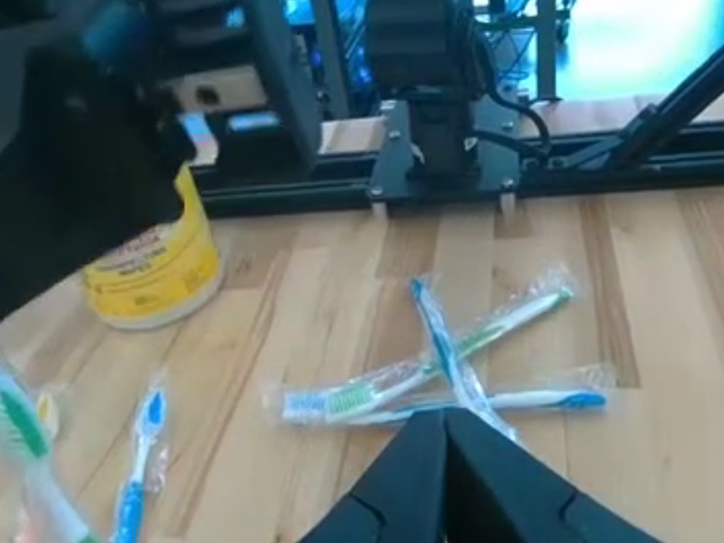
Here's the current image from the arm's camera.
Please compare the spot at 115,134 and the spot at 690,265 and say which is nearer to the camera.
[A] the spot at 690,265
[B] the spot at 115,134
[B]

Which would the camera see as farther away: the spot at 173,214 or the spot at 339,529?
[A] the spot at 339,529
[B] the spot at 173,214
[B]

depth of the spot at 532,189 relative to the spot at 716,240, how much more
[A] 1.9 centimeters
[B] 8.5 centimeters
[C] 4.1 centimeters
[B]

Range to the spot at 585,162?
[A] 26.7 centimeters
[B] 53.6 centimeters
[B]

